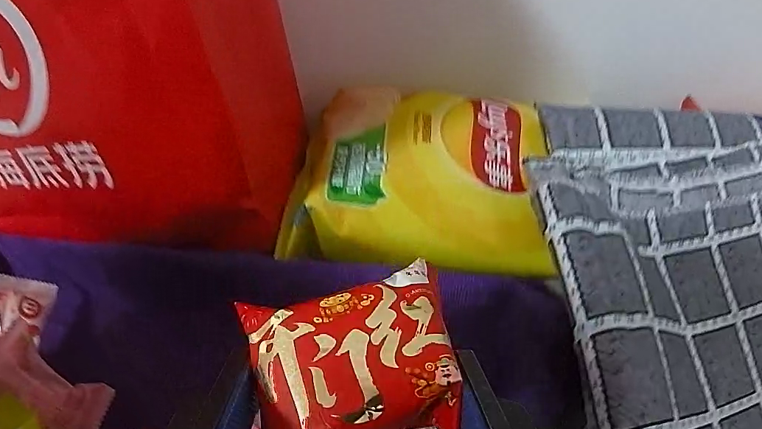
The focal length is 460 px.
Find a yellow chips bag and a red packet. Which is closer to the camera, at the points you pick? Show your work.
Yellow chips bag: at (402, 180), depth ≈ 21.5 cm
Red packet: at (357, 366), depth ≈ 10.1 cm
Compare the depths: 10.1 < 21.5
Answer: red packet
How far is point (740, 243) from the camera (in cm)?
17.6
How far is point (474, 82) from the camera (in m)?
0.267
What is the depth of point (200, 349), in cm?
21.0
